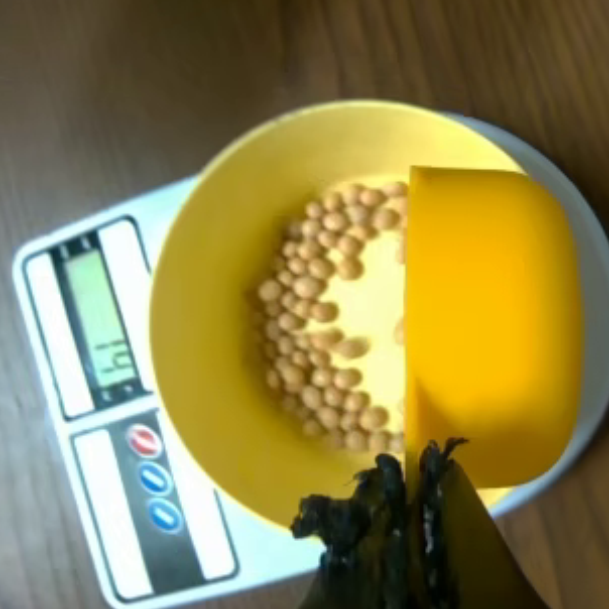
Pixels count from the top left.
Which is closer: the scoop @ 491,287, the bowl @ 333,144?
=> the scoop
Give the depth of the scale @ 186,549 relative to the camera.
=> approx. 0.244 m
